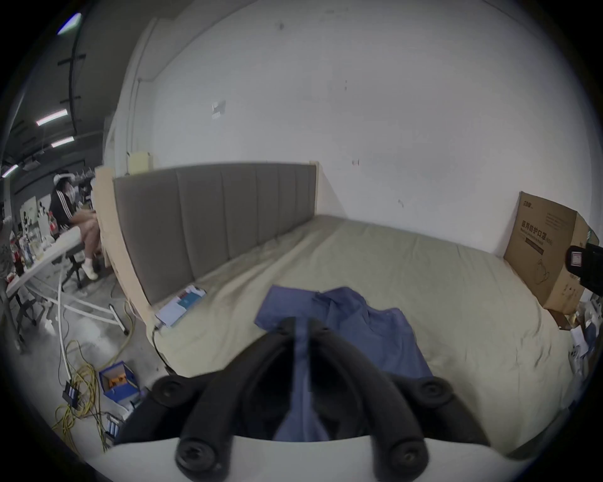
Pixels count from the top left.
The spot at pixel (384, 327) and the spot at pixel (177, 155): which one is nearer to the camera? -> spot at pixel (384, 327)
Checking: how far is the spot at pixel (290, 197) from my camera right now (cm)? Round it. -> 90
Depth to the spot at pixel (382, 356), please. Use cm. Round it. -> 29
